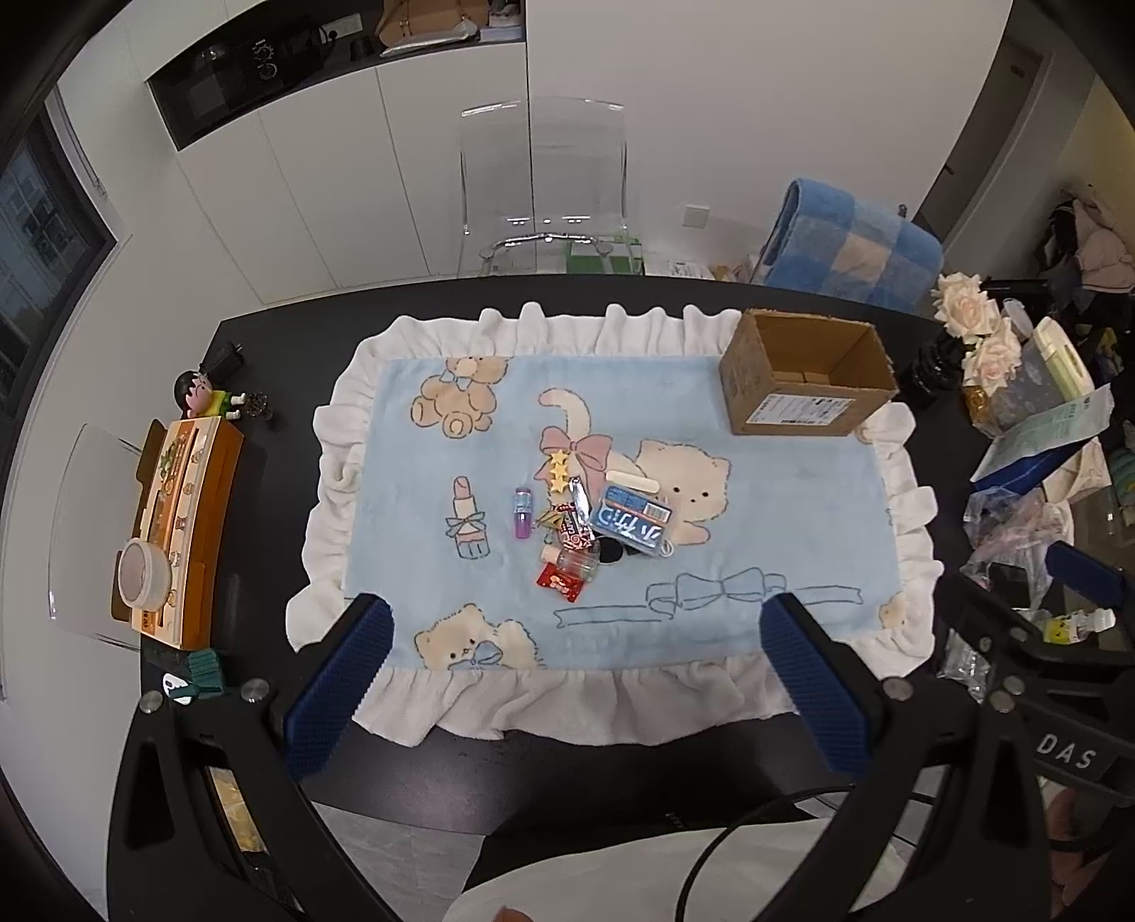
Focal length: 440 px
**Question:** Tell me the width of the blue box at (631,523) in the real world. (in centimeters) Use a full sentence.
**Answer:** To grasp the blue box at (631,523), the gripper must open about 4.9 cm.

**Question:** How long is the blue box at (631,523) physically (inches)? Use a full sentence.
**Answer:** The length of the blue box at (631,523) is about 2.7 in.

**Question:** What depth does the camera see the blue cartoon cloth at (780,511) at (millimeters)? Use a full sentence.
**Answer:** Looking through the camera, the blue cartoon cloth at (780,511) is about 457 mm away.

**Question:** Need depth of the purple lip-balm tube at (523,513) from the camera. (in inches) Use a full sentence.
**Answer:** The distance from the camera to the purple lip-balm tube at (523,513) is 17.6 in.

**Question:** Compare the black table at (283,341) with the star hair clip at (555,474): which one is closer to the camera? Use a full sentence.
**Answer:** Of the black table at (283,341) and the star hair clip at (555,474), nearest the camera position is the star hair clip.

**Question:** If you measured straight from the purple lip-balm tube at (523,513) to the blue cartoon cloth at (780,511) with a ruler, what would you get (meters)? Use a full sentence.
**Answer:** Measured in 3D, the distance from the purple lip-balm tube at (523,513) to the blue cartoon cloth at (780,511) is 0.288 m.

